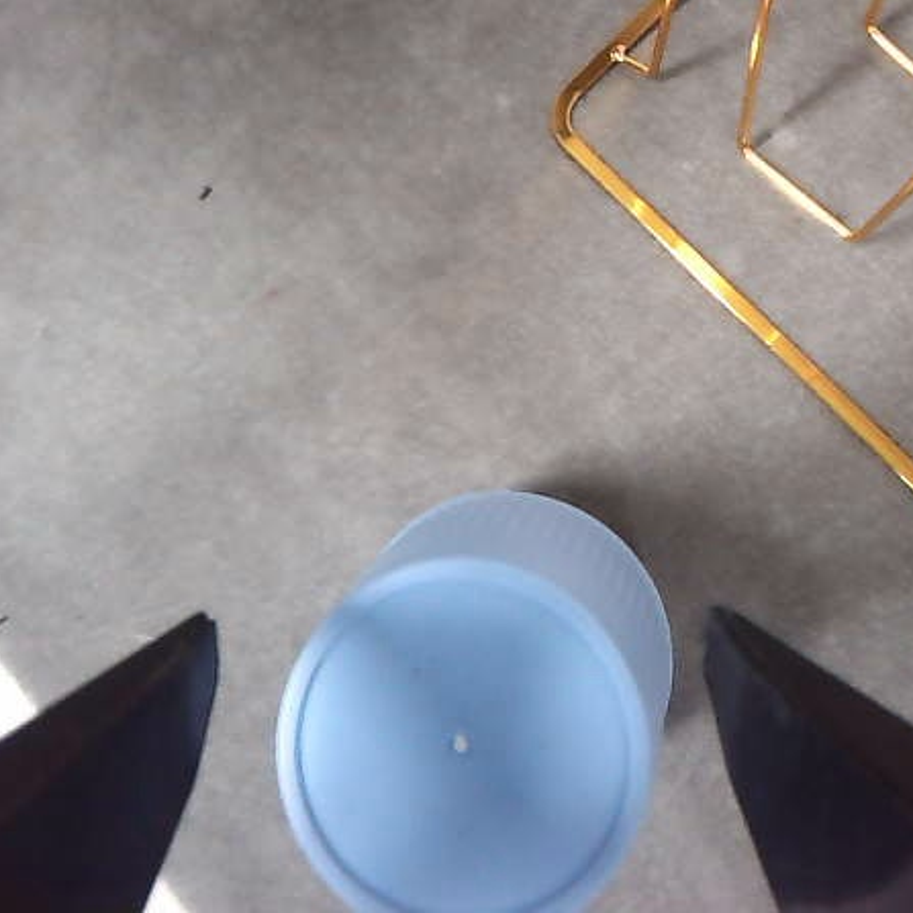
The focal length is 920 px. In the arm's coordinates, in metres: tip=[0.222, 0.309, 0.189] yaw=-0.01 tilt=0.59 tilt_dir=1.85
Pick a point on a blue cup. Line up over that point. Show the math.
Blue cup: at (470, 719)
Going straight down, the gripper lands at: (495, 632)
Error right in the image ~ -0.005 m
Error up in the image ~ -0.014 m
Image right, in the arm's axes = (cos(yaw), sin(yaw)) = (cos(-0.01), sin(-0.01)) = (1.000, -0.010)
Image up, in the arm's axes = (-sin(yaw), cos(yaw)) = (0.010, 1.000)
Move = error right * image right + error up * image up = -0.005 * (1.000, -0.010) + (-0.014) * (0.010, 1.000) = (-0.005, -0.014) m
Goal = tip + move = (0.222, 0.309) + (-0.005, -0.014) = (0.217, 0.295) m
Distance to move = sqrt((-0.005)**2 + (-0.014)**2) = 0.015 m
Lined up to begin with (within 0.02 m)? 0.015 < 0.02, so yes
